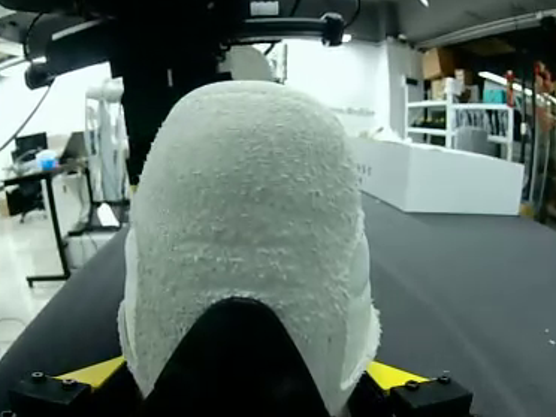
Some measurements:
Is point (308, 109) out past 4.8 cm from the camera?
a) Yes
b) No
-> a)
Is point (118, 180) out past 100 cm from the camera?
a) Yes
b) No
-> a)
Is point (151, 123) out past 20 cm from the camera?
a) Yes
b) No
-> b)
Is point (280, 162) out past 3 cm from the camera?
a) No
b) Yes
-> b)
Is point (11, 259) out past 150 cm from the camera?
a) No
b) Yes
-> b)
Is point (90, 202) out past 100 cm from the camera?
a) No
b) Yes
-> b)
